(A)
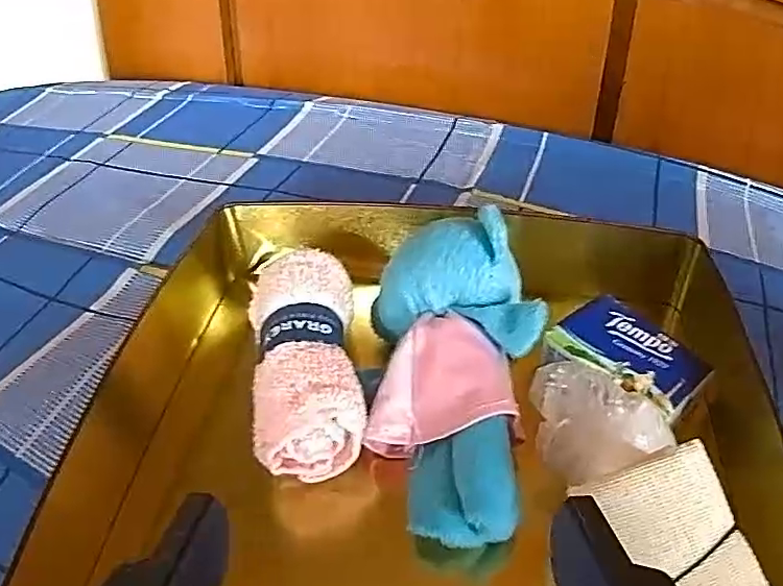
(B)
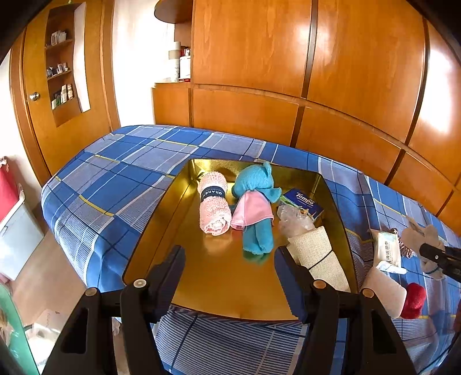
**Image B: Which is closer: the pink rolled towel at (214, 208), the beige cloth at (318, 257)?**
The beige cloth.

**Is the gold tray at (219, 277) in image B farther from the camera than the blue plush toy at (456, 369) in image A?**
Nope.

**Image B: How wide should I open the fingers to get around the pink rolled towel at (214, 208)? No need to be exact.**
42 mm.

